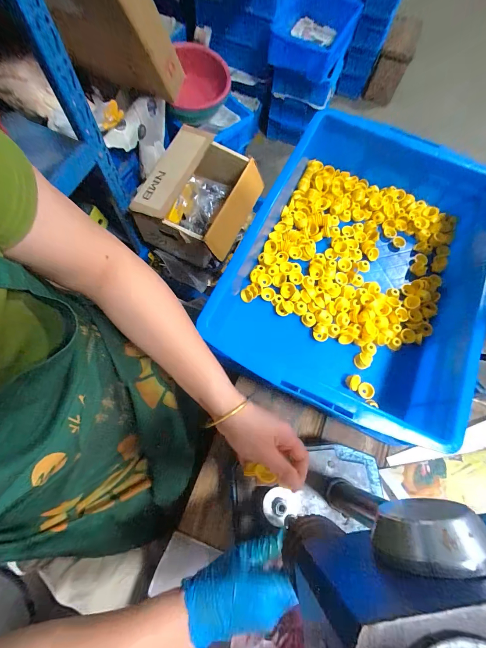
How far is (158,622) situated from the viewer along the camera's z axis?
271 millimetres

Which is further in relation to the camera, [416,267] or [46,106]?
[46,106]

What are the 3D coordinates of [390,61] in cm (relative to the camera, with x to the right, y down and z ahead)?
(64.7, -115.3, 130.3)

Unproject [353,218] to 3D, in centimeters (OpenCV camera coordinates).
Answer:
(21.6, -20.6, 58.1)

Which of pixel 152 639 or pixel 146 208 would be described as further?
pixel 146 208

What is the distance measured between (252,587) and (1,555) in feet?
0.98

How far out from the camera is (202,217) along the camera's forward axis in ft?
2.96

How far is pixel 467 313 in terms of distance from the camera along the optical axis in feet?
1.45

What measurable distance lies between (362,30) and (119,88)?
0.97 m

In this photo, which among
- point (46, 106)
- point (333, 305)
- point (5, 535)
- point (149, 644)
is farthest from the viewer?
point (46, 106)

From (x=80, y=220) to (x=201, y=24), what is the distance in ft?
4.08

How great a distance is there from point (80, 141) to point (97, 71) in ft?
0.93

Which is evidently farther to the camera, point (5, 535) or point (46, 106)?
point (46, 106)

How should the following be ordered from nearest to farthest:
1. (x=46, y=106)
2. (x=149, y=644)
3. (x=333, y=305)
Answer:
1. (x=149, y=644)
2. (x=333, y=305)
3. (x=46, y=106)

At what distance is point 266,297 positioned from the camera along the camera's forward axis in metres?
0.51

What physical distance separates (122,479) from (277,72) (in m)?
1.35

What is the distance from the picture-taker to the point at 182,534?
15.74 inches

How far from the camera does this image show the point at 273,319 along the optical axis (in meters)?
0.51

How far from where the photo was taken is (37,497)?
12.55 inches

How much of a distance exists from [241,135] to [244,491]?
3.547 feet

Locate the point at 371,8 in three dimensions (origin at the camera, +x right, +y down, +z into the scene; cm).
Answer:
(45.2, -110.6, 104.4)

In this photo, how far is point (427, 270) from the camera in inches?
21.30

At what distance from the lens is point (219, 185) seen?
3.075 feet
